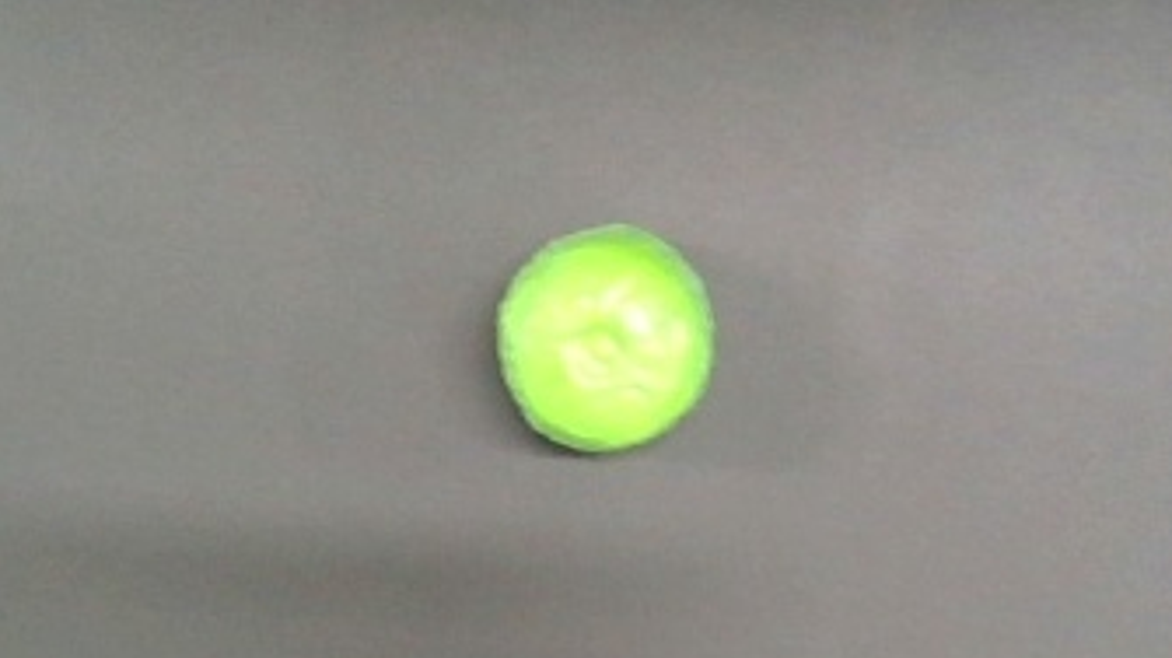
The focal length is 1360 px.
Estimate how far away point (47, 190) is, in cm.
47.3
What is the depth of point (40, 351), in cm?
48.2
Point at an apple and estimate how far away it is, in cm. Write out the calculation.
Pixel: (606, 337)
Edges: (557, 240), (657, 440)
Size in the image = √((657 - 557)² + (440 - 240)²) = 224 px
True size ≈ 7.1 cm
Depth = focal length · true size / size in the image = 1360 · 7.1 / 224 = 43.1 cm
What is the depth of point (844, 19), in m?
0.475
